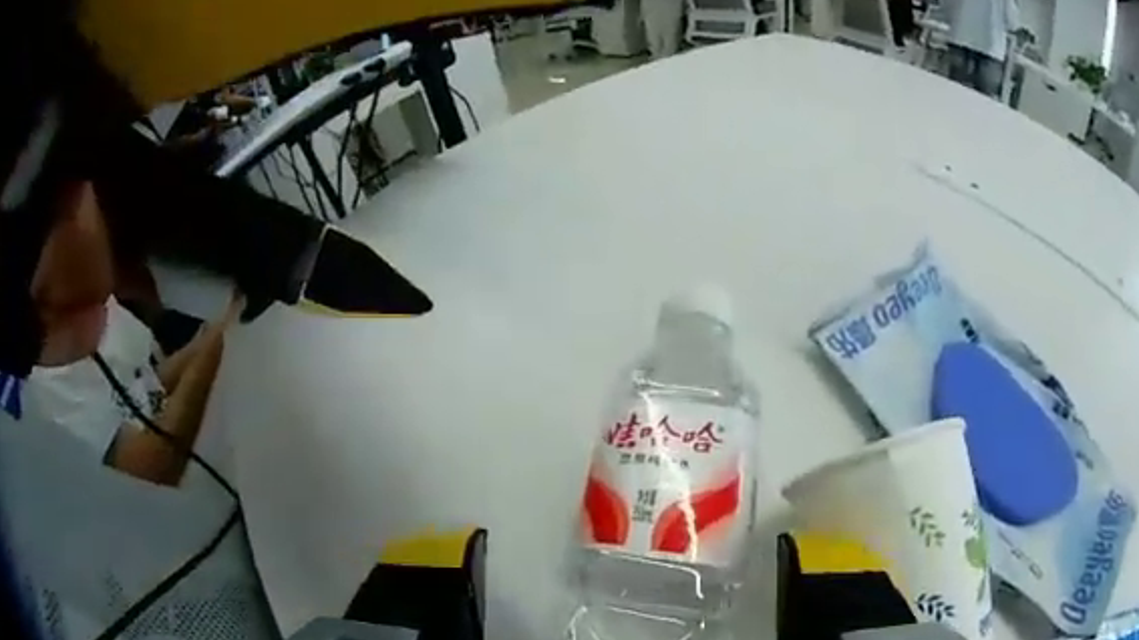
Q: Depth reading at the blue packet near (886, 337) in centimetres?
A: 18.5 centimetres
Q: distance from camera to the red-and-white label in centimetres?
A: 11.2 centimetres
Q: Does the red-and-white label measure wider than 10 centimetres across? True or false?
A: False
